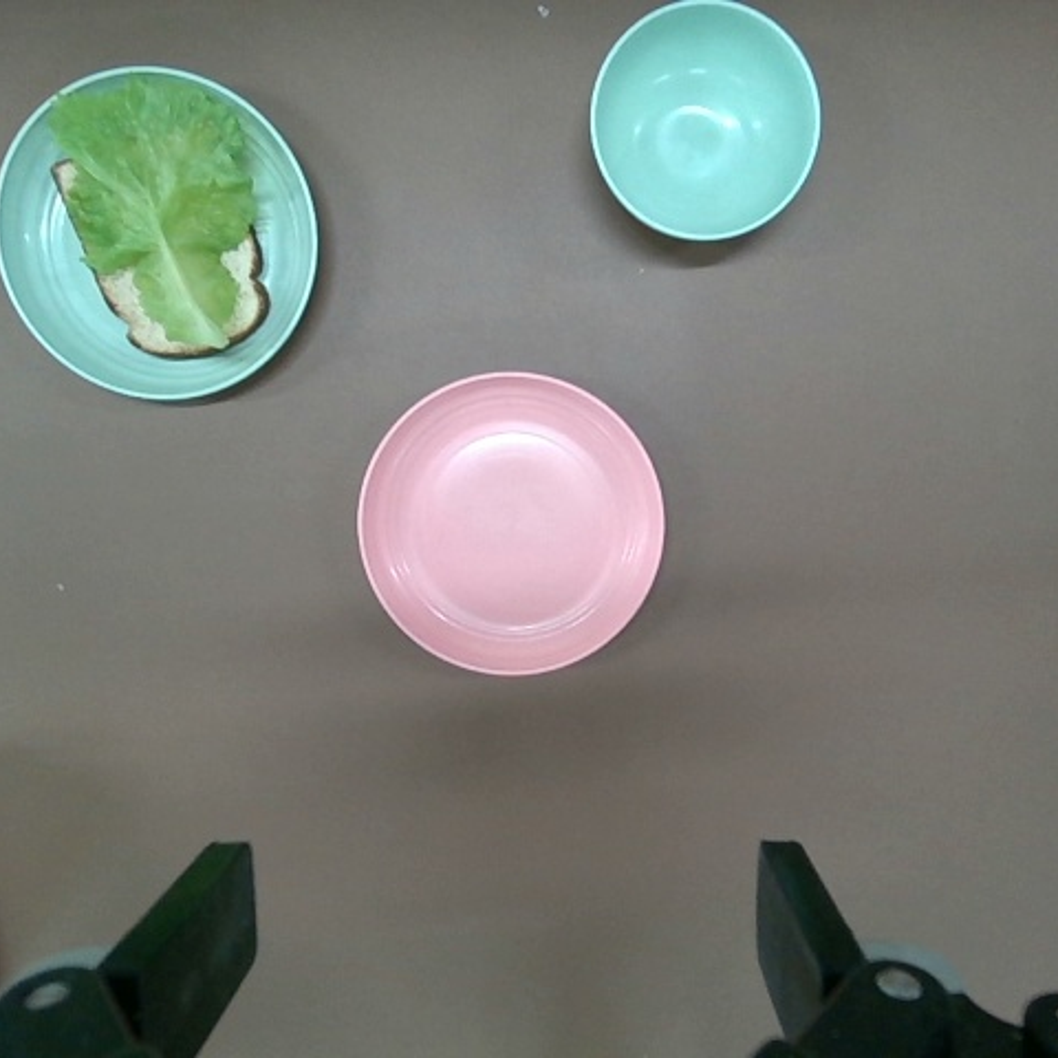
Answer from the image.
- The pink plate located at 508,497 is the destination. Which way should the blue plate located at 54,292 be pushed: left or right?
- right
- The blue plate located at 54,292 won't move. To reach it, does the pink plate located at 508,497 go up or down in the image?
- up
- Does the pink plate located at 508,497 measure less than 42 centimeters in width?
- yes
